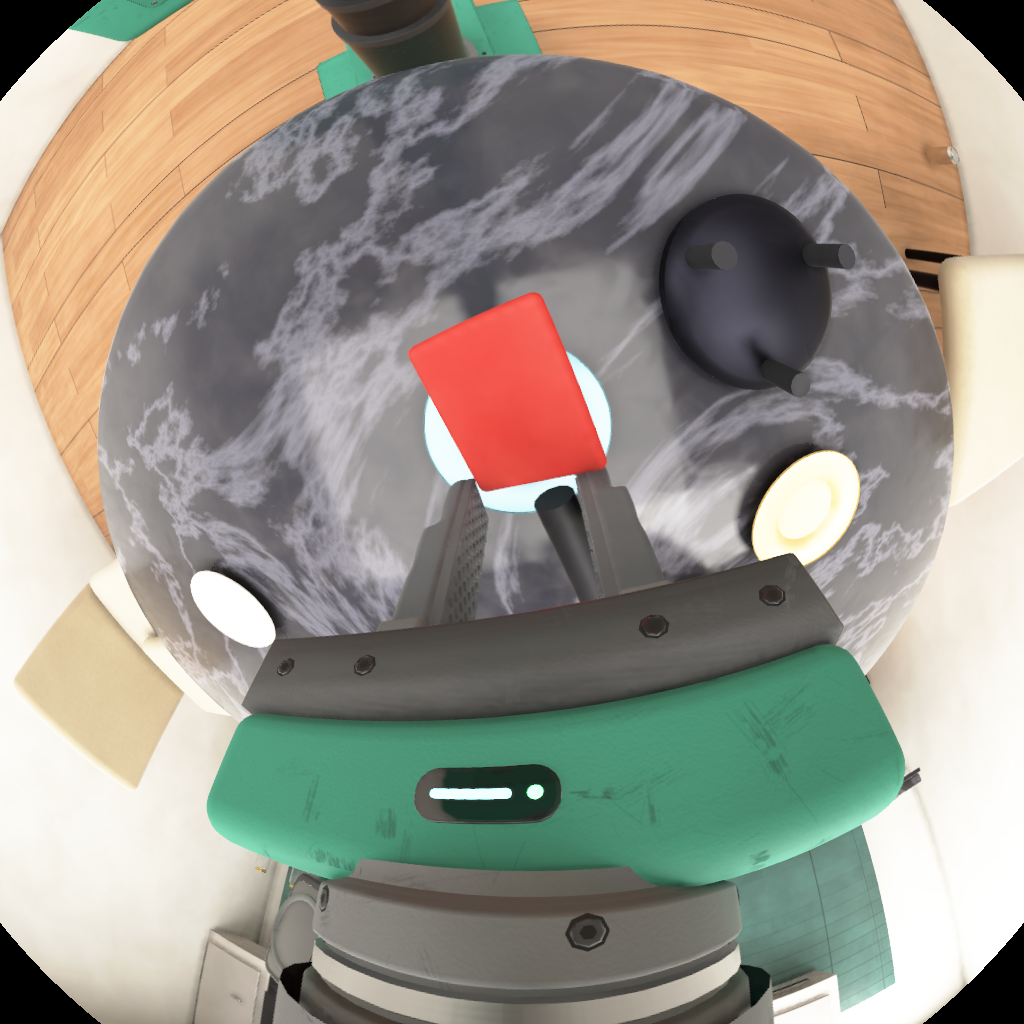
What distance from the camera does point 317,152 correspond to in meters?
0.140

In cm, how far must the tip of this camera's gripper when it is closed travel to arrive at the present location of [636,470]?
12.2

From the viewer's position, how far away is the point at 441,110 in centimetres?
13.2

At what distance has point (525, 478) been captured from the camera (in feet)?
0.448

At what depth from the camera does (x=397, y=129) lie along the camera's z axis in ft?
0.451

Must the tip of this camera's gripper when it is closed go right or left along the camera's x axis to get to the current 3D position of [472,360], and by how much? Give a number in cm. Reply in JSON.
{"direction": "left", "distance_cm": 1.8}

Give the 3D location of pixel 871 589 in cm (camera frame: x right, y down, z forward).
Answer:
(40.3, 8.7, 30.8)

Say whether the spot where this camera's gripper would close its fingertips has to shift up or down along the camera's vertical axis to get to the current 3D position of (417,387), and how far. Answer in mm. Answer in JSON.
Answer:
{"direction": "up", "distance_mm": 65}

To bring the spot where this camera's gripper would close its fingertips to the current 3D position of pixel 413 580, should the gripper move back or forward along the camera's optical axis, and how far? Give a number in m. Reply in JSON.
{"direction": "back", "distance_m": 0.048}

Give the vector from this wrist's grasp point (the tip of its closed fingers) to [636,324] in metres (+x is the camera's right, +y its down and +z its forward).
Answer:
(0.064, -0.096, 0.046)

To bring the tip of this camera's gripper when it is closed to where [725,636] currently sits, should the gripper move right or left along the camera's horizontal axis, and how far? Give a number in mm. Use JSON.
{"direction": "right", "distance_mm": 25}

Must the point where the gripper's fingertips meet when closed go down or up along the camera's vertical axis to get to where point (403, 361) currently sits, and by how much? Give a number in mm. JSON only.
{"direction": "up", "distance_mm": 79}

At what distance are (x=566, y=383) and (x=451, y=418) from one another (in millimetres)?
42

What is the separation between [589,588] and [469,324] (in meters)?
0.110

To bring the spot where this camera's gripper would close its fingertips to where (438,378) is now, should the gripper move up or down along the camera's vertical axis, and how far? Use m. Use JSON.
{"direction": "up", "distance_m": 0.034}

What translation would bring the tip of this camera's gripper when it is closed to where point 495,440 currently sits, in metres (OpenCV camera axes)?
(-0.012, -0.015, -0.022)

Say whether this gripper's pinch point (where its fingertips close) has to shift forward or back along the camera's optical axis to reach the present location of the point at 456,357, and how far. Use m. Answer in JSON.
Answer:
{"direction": "back", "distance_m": 0.037}

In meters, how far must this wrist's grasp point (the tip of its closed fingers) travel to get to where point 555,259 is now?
0.130

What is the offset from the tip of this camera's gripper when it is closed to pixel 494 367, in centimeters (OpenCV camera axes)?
(-1.2, -3.4, -3.8)
